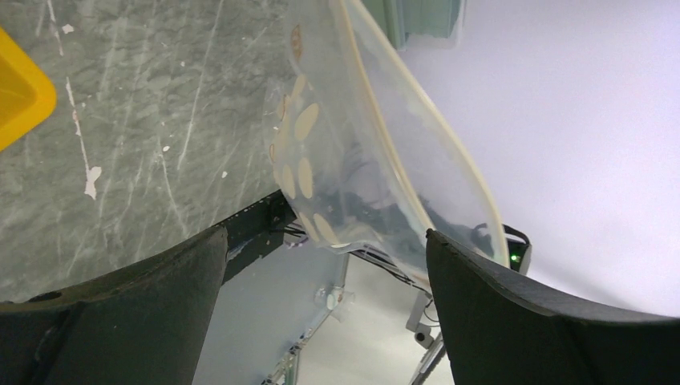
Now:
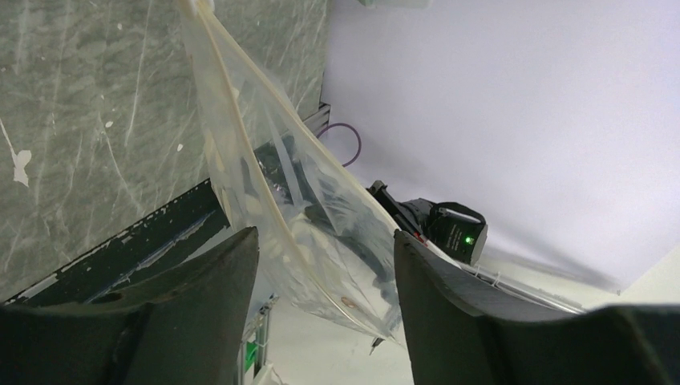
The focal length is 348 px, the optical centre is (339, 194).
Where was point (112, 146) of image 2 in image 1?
[167, 168]
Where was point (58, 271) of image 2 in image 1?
hidden
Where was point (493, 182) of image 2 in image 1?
[530, 217]
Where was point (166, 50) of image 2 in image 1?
[218, 86]
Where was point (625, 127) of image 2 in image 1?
[669, 157]
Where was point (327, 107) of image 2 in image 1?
[359, 146]
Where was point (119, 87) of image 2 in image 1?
[177, 116]
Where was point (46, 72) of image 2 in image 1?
[121, 100]
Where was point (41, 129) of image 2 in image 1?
[111, 149]
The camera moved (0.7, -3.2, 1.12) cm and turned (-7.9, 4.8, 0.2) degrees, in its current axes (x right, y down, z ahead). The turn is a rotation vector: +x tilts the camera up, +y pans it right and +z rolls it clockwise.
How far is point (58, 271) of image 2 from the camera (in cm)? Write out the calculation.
Match in image 1: hidden, so can't triangulate
Depth ≈ 35.7 cm
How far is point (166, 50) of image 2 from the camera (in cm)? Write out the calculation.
Match in image 1: (218, 86)
Lens distortion: small
Without the rotation = (218, 86) rotated by (7.9, -4.8, -0.2) degrees = (176, 26)
Parallax in y = 26 − 50 = -24 px
Pixels from centre = 26 − 194 = -168 px
Depth = (focal length × move down − pixels from centre × move ahead) ÷ parallax = (348 × (-3.2) − (-168) × 1.12) ÷ (-24) = (-1113.6 − (-188.16)) ÷ (-24) = -925.44 ÷ (-24) = 38.6 cm
